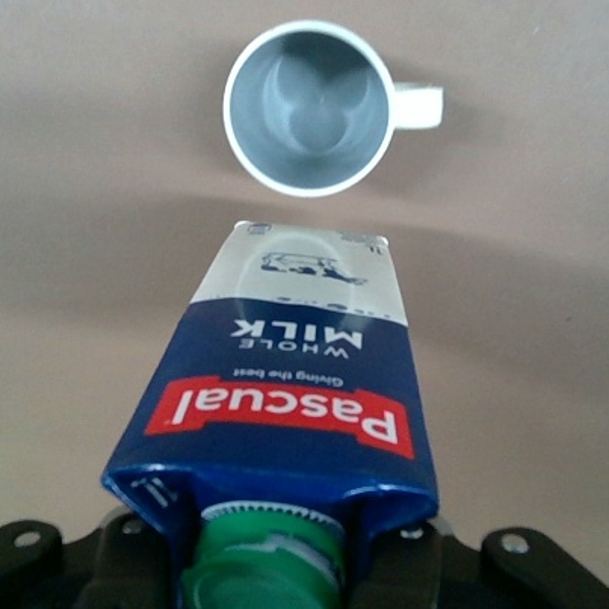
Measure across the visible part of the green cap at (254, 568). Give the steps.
True size: about 2.8 cm
Edge pixels: (188, 568), (340, 568)
Apparent size = 340 - 188 = 152 px
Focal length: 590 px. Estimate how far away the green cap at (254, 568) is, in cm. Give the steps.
Depth = focal length * true size / apparent size = 590 * 2.8 / 152 = 10.9 cm
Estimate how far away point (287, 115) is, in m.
0.375
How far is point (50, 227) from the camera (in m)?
0.413
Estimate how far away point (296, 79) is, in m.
0.366
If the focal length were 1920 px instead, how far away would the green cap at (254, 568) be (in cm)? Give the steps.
Depth = focal length * true size / apparent size = 1920 * 2.8 / 152 = 35.4 cm
